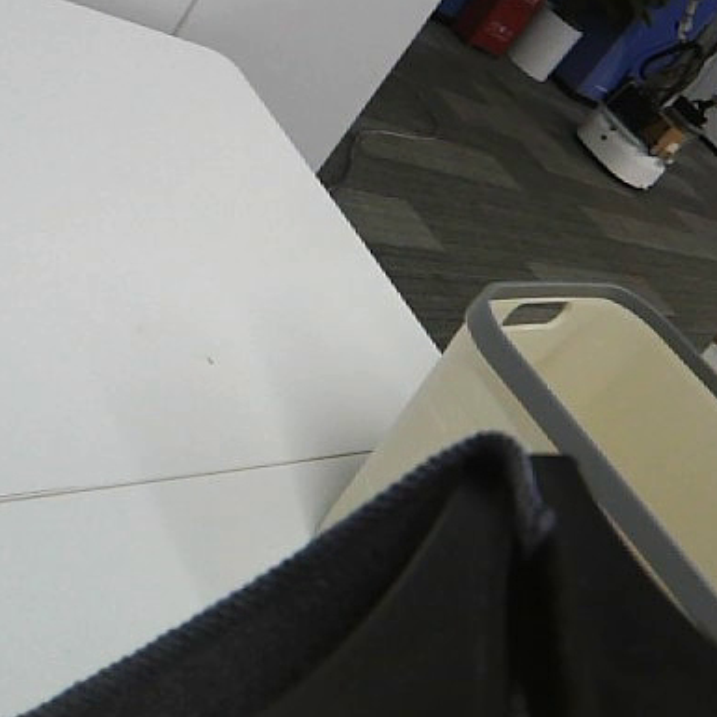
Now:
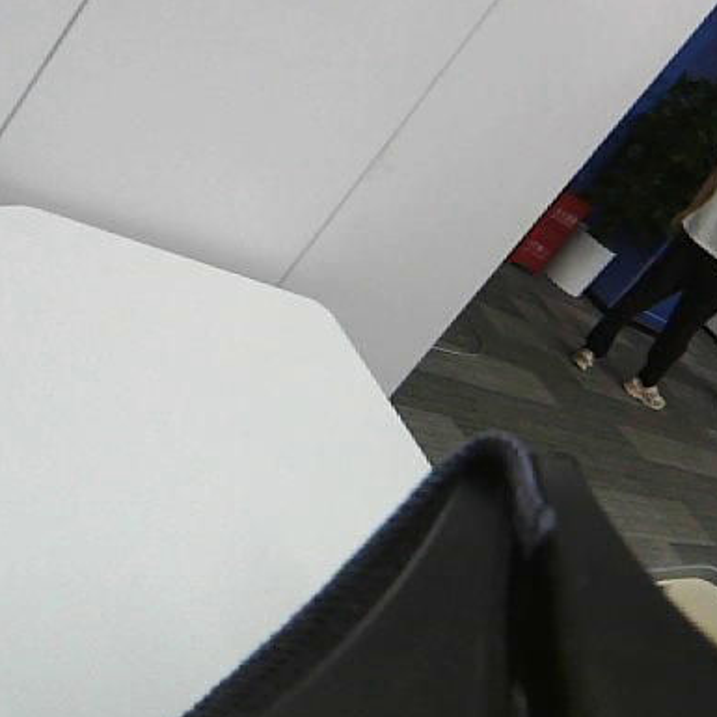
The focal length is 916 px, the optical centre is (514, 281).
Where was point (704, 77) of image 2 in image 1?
out of view
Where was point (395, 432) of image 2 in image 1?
[307, 185]
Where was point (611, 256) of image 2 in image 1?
[578, 35]
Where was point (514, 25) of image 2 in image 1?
out of view
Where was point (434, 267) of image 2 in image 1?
[353, 16]
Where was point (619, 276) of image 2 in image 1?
[586, 57]
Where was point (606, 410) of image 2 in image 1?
[570, 193]
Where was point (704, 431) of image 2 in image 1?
[671, 212]
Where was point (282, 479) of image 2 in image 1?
[168, 223]
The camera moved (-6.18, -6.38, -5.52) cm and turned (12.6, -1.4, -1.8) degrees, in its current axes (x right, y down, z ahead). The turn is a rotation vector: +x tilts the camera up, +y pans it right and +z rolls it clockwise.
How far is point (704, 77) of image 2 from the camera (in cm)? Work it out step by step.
Same point in image 1: out of view, so can't triangulate
Depth by eye ~ 561.1 cm
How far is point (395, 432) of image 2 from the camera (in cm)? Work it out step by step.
Same point in image 1: (307, 185)
Lens distortion: small
Corrected for the turn = (307, 185) rotated by (-12.6, 1.4, 1.8) degrees = (330, 381)
Parallax in x = 330 - 395 = -65 px
Pixels from centre = 330 - 514 = -184 px
Depth = (focal length * move right - pixels from centre * move ahead) / parallax = (916 * (-6.18) - (-184) * (-5.52)) / (-65) = (-5660.88 - 1015.68) / (-65) = -6676.56 / (-65) = 102.7 cm
